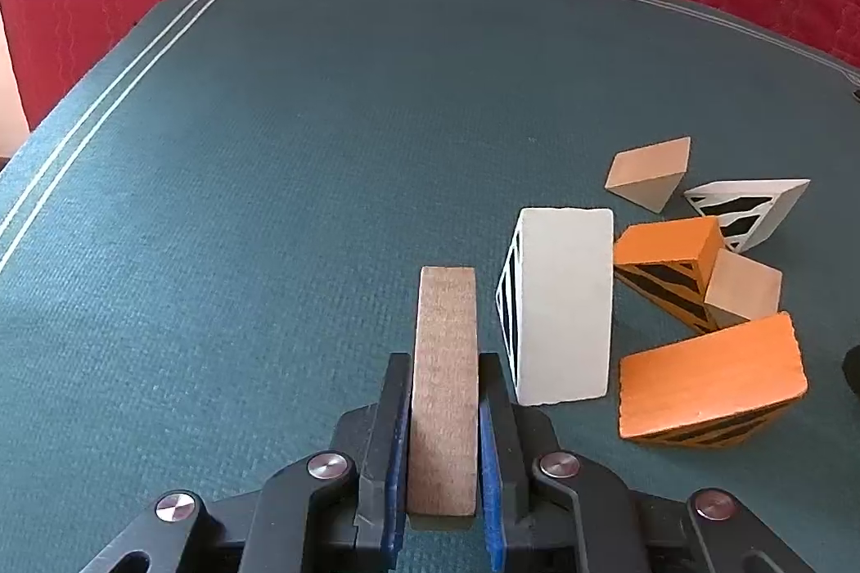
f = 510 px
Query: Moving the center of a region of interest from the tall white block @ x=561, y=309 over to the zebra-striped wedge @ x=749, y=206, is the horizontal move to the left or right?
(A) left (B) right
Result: (B)
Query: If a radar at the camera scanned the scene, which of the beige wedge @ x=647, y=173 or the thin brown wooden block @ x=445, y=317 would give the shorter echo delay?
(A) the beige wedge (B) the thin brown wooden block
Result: (B)
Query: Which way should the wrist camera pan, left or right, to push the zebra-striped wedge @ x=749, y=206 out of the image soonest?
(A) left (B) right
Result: (A)
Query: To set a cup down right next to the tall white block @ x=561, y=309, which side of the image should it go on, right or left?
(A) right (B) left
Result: (A)
